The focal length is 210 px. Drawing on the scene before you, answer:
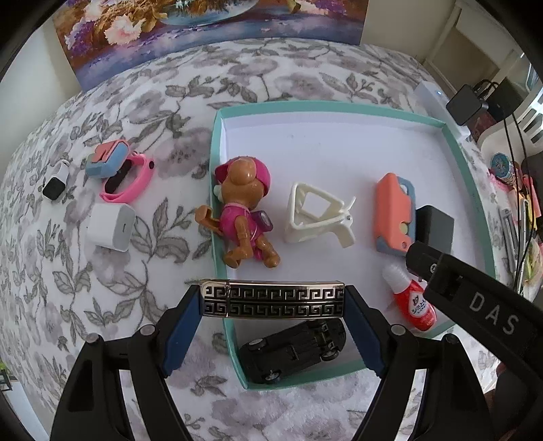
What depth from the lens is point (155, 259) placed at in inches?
6.46

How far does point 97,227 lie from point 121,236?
28 millimetres

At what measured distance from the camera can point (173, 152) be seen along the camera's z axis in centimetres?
18.9

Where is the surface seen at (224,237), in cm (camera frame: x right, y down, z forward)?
(-3.3, 0.3, 14.5)

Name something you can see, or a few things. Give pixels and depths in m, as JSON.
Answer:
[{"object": "floral worktop", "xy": [136, 102], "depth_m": 0.211}, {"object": "teal tray", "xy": [326, 108], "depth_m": 0.177}]

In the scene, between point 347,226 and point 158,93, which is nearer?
point 347,226

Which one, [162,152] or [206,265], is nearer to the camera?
[206,265]

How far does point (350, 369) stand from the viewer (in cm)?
12.0

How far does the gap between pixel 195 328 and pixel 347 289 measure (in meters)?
0.085

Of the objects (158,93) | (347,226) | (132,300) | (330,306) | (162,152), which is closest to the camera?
(330,306)

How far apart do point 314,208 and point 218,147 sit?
0.098 meters

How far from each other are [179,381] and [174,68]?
1.358 feet

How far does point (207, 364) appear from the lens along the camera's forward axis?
144 millimetres

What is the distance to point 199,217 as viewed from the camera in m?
0.128

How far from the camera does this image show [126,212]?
0.157 m

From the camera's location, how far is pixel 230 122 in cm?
18.2

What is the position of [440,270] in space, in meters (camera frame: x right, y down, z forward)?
(0.089, 0.020, 0.082)

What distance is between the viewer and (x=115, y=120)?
204 mm
